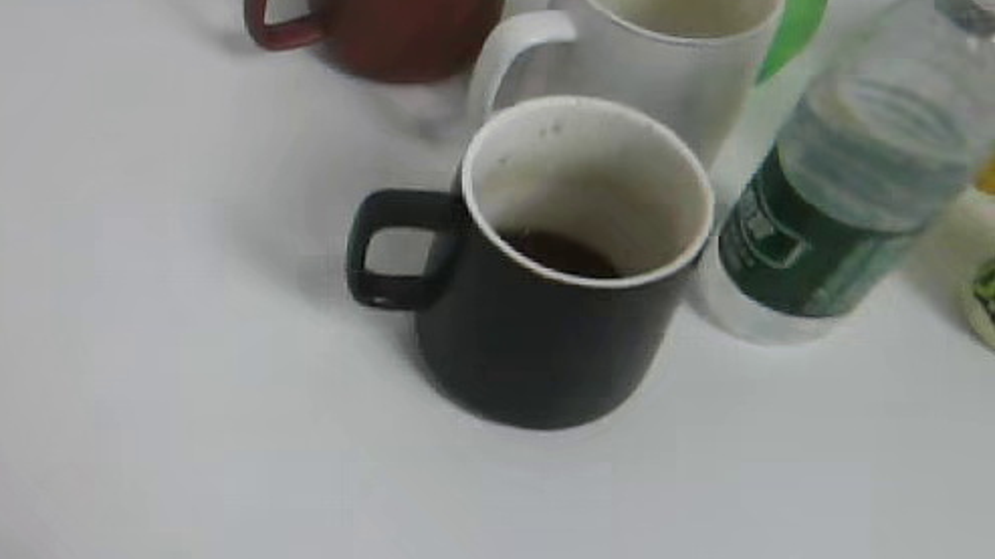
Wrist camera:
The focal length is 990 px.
Query: Viewed from the camera, which direction does the maroon mug at pixel 404,15 move if it trades places with the white mug at pixel 683,5: right or left?
Options: left | right
Result: right
Query: Would the white mug at pixel 683,5 sit on the left once the photo is rotated through 180 degrees?
Options: yes | no
Result: yes
